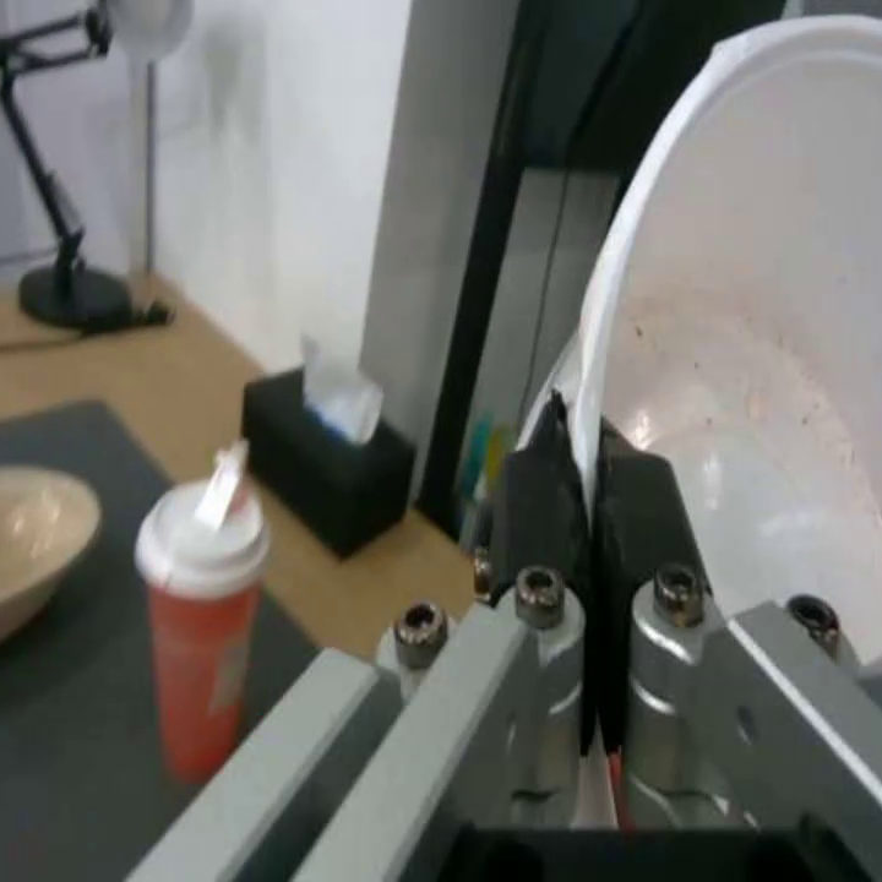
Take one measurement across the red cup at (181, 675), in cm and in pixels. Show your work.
True size ≈ 19.3 cm
Endpoints: (167, 766), (206, 525)
Size in pixels = sqrt((206 - 167)^2 + (766 - 525)^2) = 244 px
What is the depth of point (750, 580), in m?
0.20
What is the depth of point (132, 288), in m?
1.05
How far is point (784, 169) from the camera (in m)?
0.18
